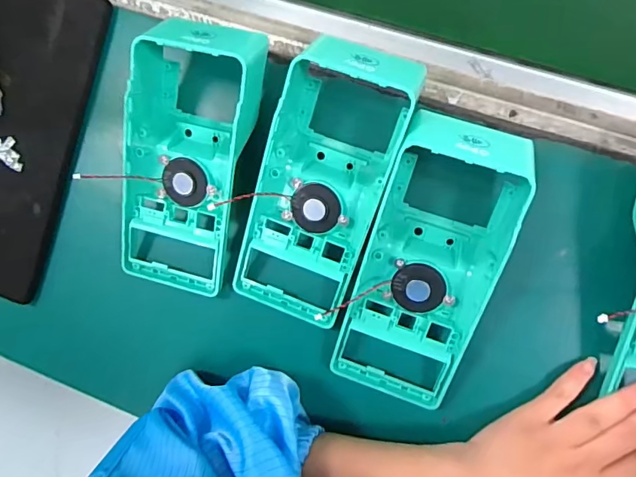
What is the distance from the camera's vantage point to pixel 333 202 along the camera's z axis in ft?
1.05

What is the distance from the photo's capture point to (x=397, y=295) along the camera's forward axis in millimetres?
323

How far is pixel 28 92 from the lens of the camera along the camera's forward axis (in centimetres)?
37.4

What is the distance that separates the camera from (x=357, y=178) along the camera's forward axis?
32.7cm

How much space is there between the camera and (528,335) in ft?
1.08

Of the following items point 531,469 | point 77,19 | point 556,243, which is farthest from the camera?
point 77,19

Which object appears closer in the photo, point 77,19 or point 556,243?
point 556,243

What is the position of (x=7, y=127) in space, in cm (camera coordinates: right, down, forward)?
(-25.4, -9.1, 37.9)

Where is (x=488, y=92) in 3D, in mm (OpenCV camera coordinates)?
(119, -102, 331)

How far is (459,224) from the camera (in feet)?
1.08

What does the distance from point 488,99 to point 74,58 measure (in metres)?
0.32

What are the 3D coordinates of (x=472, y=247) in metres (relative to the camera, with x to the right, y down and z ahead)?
(0.103, 0.006, 0.319)

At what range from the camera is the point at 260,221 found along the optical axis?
1.094ft

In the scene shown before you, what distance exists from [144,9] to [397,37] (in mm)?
198

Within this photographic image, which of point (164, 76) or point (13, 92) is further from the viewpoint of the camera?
point (13, 92)

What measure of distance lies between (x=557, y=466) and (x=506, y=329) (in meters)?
0.09

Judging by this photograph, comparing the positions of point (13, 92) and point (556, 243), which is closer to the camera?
point (556, 243)

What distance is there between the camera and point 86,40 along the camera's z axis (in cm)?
36.2

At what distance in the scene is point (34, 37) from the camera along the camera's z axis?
37.1 cm

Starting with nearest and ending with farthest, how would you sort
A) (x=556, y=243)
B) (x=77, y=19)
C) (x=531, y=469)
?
(x=531, y=469) < (x=556, y=243) < (x=77, y=19)

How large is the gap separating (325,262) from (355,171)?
67mm

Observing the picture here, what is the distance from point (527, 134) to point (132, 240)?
0.972 ft

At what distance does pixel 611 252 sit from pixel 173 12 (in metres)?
0.36
